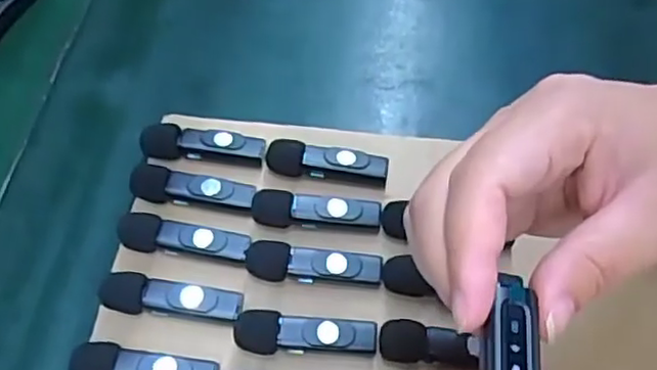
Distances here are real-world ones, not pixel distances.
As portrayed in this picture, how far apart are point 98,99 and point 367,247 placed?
186 millimetres

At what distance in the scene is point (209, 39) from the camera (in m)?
0.420

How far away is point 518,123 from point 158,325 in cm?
20.1

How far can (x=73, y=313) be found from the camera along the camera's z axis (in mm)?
323

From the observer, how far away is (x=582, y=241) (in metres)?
0.200

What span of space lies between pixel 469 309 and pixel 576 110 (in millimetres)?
69

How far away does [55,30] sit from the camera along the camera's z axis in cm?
44.6

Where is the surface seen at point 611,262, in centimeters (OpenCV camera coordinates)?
(8.4, 2.3, 19.8)

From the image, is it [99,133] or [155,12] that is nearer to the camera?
[99,133]

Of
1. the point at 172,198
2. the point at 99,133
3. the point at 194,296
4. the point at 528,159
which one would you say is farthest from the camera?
the point at 99,133

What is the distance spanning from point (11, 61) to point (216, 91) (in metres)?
0.149

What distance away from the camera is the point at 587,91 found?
206 mm

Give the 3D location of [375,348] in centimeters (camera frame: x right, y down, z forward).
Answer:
(2.1, 7.4, 30.4)

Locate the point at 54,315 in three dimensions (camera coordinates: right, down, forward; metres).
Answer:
(-0.132, 0.063, 0.323)

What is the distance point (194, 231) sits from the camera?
33.0 centimetres

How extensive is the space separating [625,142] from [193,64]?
0.277 metres

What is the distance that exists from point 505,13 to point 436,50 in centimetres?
5.6

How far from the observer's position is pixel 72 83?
0.407 metres

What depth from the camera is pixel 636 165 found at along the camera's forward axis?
204mm

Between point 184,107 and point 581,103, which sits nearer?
point 581,103

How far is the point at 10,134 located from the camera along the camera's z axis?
0.398 meters

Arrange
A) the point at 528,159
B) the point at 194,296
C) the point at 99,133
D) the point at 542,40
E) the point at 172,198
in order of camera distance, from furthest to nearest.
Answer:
the point at 542,40 > the point at 99,133 > the point at 172,198 > the point at 194,296 > the point at 528,159

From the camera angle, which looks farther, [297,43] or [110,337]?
[297,43]
